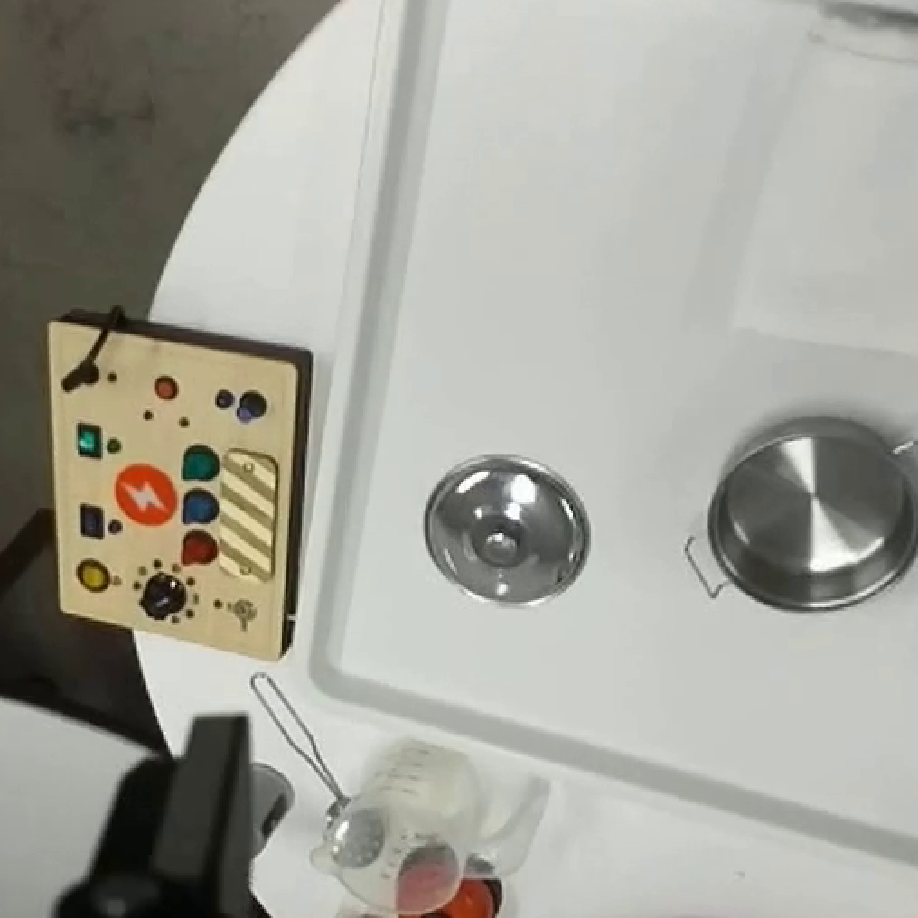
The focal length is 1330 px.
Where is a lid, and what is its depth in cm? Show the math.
Location: (503, 506)
Opposite edges: (427, 530), (588, 530)
Apparent size = 588 - 427 = 161 px
Physical size ≈ 9.2 cm
Depth = focal length × physical size / apparent size = 1330 × 9.2 / 161 = 76.0 cm
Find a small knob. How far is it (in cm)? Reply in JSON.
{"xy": [165, 593], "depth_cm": 82.3}
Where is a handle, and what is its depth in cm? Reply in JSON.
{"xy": [911, 449], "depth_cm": 65.7}
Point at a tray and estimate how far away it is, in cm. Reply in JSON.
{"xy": [582, 73], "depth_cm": 62.6}
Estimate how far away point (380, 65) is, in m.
0.644
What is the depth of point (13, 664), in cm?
194.1
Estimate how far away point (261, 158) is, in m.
0.701
